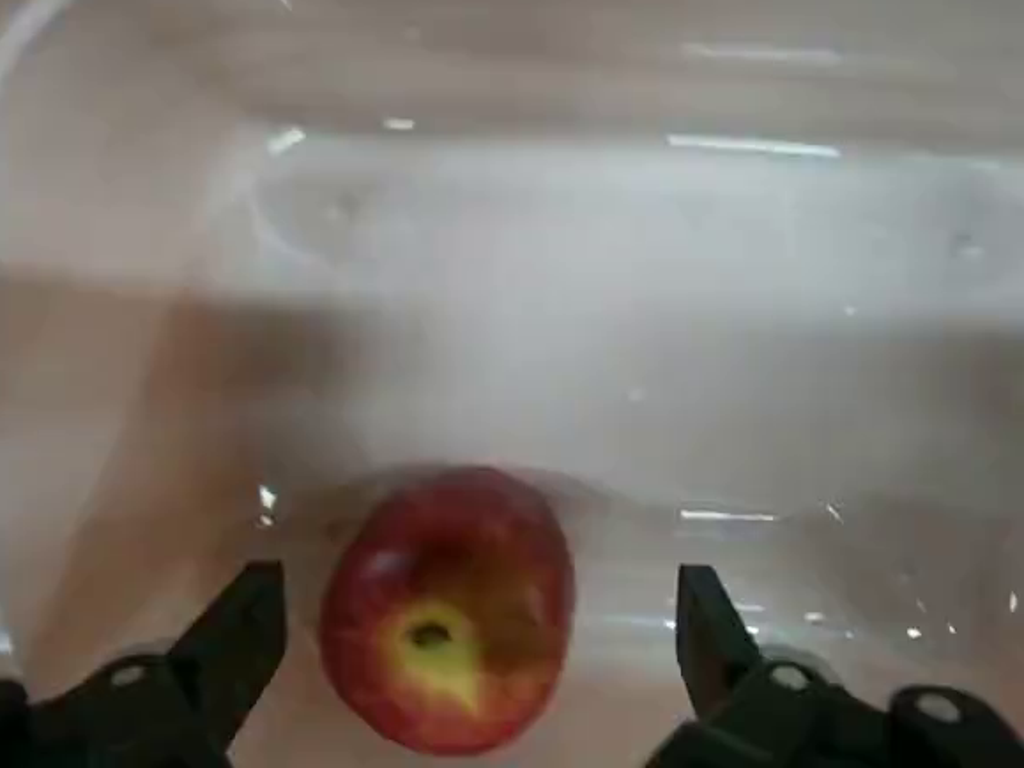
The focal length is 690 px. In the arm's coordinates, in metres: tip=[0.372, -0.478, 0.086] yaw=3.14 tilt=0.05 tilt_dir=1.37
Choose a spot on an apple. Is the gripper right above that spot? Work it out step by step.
Apple: at (444, 627)
Where the gripper would land: (495, 507)
Offset right in the picture ~ -0.013 m
Offset up in the picture ~ -0.027 m
Picture right, in the arm's axes = (cos(yaw), sin(yaw)) = (cos(3.14), sin(3.14)) = (-1.000, 0.002)
Picture up, in the arm's axes = (-sin(yaw), cos(yaw)) = (-0.002, -1.000)
Move = offset right * picture right + offset up * picture up = -0.013 * (-1.000, 0.002) + (-0.027) * (-0.002, -1.000) = (0.013, 0.027) m
Target = tip + move = (0.372, -0.478) + (0.013, 0.027) = (0.385, -0.451) m
Distance to move = sqrt(0.013**2 + 0.027**2) = 0.030 m
Lined up (within 0.02 m)? 0.030 >= 0.02, so no
